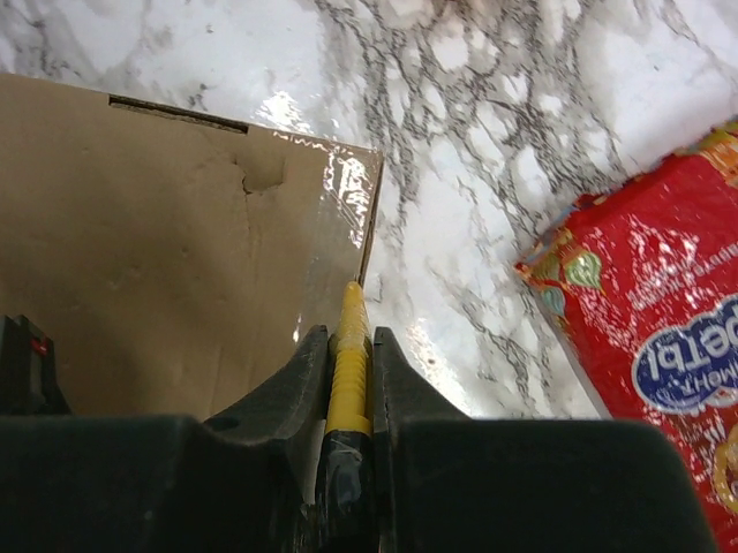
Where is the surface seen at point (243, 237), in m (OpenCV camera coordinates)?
(-0.056, -0.018, 0.198)

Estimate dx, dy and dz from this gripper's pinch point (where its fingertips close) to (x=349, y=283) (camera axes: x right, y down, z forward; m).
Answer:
(-0.003, -0.018, 0.039)

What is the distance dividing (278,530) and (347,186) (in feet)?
0.524

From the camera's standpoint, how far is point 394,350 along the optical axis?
0.121m

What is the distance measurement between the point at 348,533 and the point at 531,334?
0.231 metres

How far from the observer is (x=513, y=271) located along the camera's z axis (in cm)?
27.7

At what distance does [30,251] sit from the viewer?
199 mm

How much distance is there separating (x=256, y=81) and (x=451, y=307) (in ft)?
0.571

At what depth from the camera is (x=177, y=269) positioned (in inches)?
7.85

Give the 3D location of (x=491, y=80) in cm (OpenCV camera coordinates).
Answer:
(7.2, -12.0, 27.1)

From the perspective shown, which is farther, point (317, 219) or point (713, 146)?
point (713, 146)

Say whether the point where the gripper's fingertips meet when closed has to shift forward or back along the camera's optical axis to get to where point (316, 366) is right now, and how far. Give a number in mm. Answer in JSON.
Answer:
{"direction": "back", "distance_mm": 40}

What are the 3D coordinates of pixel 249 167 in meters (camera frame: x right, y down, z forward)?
(-0.053, -0.048, 0.197)

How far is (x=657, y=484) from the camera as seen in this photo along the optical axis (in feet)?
0.103

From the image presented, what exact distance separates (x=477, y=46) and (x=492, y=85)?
0.082 feet

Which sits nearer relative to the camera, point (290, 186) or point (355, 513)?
point (355, 513)

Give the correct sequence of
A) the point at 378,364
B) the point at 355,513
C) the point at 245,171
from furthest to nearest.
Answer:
the point at 245,171, the point at 378,364, the point at 355,513

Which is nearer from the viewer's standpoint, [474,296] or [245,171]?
[245,171]

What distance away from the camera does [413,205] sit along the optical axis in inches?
10.61

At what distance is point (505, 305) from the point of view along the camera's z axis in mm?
277

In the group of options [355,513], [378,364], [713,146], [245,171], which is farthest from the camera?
[713,146]

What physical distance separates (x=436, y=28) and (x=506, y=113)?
0.215 feet

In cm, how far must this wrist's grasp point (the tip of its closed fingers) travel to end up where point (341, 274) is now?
6.0

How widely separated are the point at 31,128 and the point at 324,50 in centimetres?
15.3

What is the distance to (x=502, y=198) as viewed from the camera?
275 mm

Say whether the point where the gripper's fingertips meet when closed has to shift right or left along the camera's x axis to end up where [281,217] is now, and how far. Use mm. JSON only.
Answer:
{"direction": "left", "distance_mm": 33}

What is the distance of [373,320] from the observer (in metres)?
0.270
